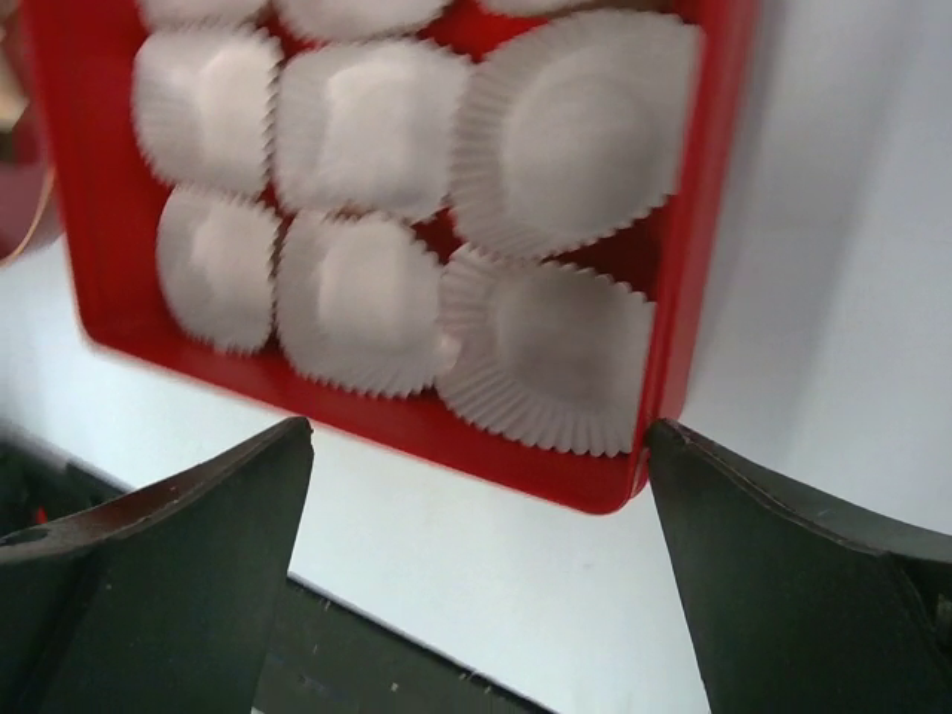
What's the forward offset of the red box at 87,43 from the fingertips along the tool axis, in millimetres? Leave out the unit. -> 177
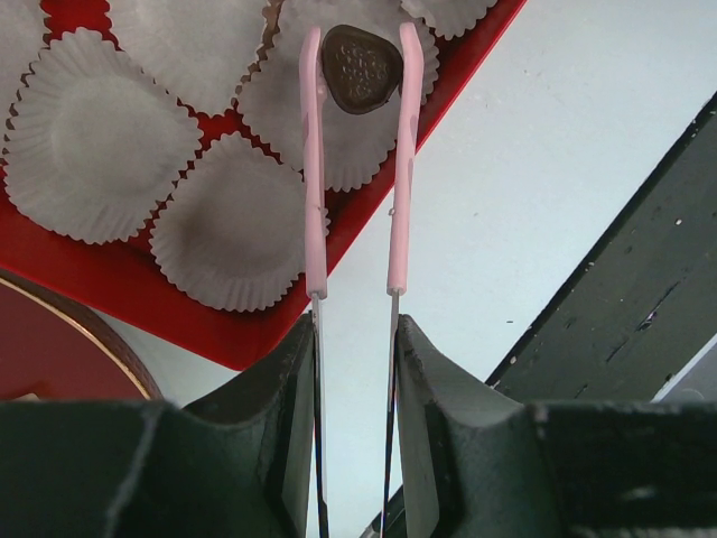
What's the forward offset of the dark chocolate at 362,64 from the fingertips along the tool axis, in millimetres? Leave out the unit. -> 78
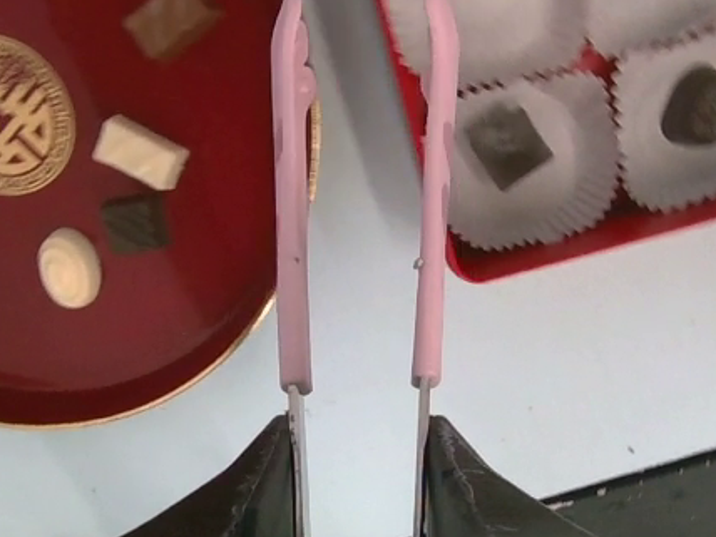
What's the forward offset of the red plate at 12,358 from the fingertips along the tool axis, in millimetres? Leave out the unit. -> 135
